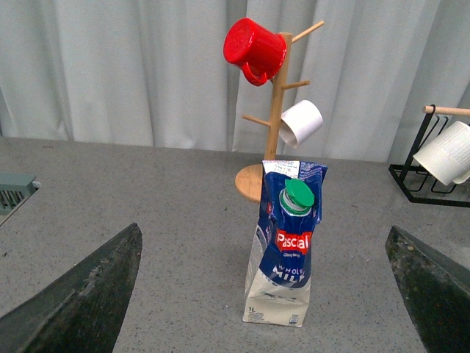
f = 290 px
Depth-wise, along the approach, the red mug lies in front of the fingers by three hundred sixty-nine millimetres.
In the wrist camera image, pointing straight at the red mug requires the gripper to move up.
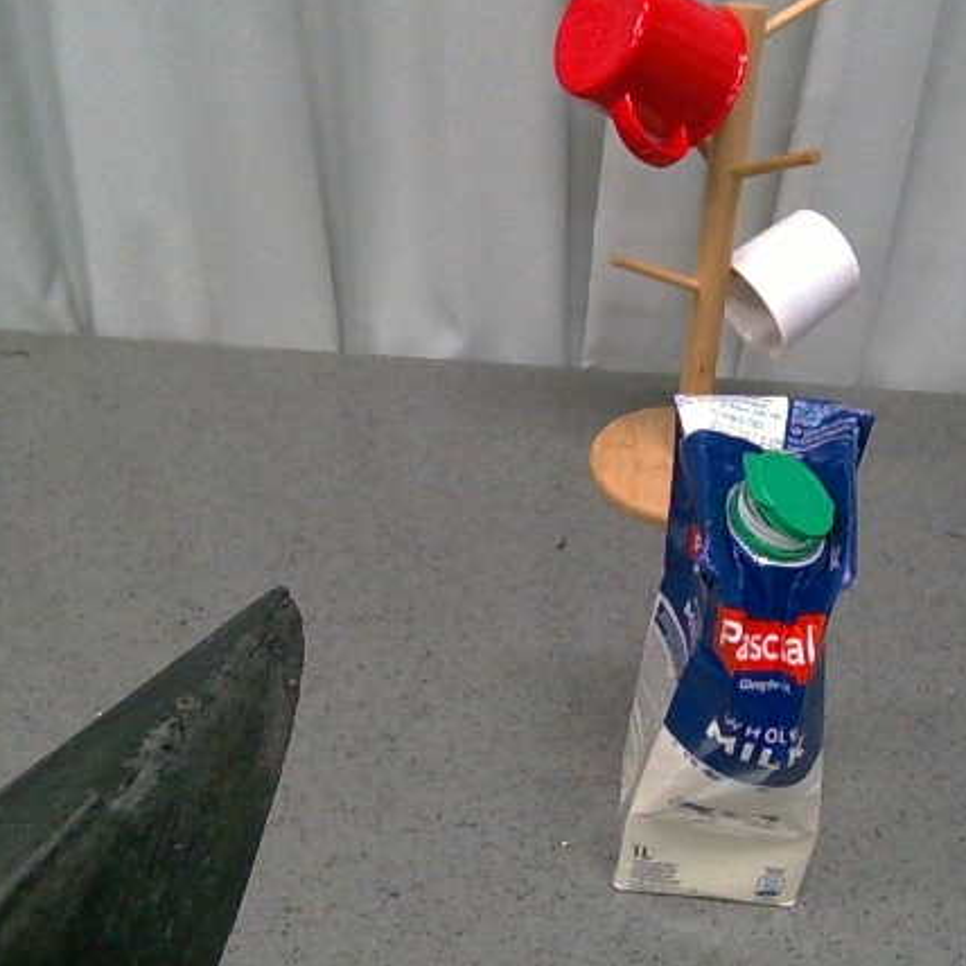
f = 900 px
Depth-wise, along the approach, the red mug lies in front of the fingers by three hundred sixty-seven millimetres.
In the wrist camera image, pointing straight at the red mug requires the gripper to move up.
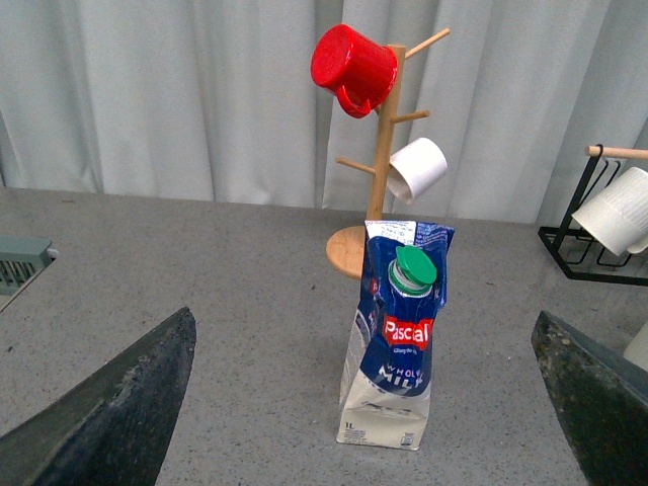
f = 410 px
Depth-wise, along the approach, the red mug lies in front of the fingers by three hundred sixty-six millimetres.
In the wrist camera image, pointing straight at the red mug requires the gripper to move up.
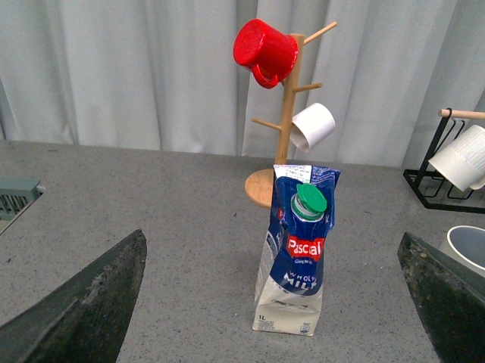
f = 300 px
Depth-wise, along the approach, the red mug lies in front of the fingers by three hundred sixty-seven millimetres.
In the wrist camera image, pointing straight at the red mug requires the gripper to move up.
